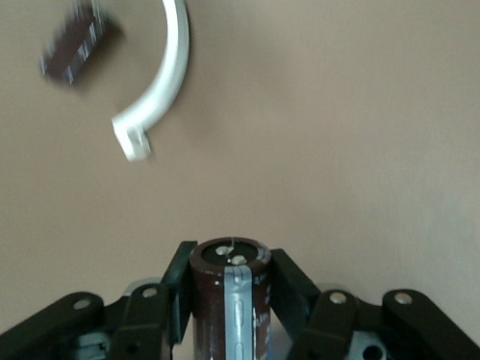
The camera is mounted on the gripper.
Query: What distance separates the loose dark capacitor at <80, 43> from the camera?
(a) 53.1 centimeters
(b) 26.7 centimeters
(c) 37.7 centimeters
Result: (b)
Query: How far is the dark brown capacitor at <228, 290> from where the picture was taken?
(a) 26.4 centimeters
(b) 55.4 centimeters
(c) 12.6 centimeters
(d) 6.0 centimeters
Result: (c)
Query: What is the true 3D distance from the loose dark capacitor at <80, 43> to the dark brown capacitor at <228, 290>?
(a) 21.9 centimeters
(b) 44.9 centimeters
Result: (a)
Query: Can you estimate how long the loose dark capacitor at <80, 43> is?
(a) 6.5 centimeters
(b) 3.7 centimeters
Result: (a)
